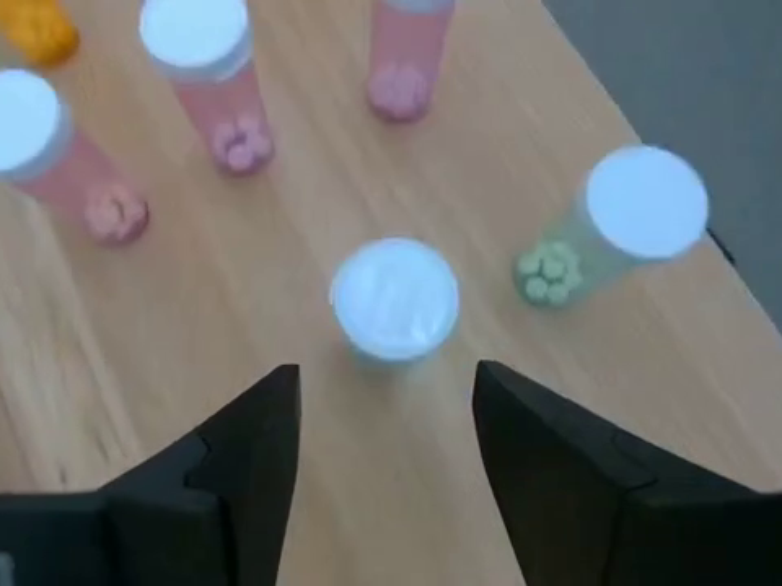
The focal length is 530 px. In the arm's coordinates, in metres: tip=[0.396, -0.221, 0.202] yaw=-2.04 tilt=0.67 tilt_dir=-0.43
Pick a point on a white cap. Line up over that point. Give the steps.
White cap: pixel (395, 287)
Where the gripper would land: (378, 411)
Offset right in the image ≈ 0.002 m
Offset up in the image ≈ 0.019 m
Image right, in the arm's axes = (cos(yaw), sin(yaw)) = (cos(-2.04), sin(-2.04)) = (-0.452, -0.892)
Image up, in the arm's axes = (-sin(yaw), cos(yaw)) = (0.892, -0.452)
Move = offset right * image right + offset up * image up = 0.002 * (-0.452, -0.892) + 0.019 * (0.892, -0.452) = (0.016, -0.010) m
Goal = tip + move = (0.396, -0.221) + (0.016, -0.010) = (0.412, -0.231) m
Distance to move = sqrt(0.016^2 + (-0.010)^2) = 0.019 m
Lined up before the move (within 0.02 m)? 0.019 < 0.02, so yes
